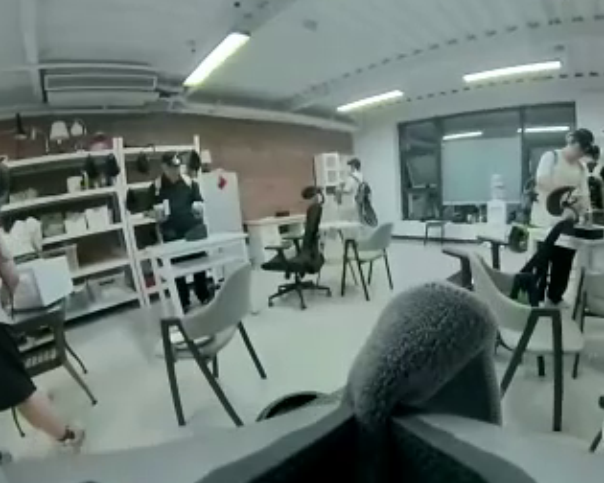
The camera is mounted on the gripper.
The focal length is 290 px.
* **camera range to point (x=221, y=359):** 2.1 meters
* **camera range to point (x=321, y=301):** 3.0 meters
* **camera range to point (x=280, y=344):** 2.2 meters
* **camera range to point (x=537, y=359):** 1.2 meters
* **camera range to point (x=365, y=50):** 3.3 meters
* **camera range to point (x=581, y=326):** 1.1 meters
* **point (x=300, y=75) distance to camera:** 4.2 meters
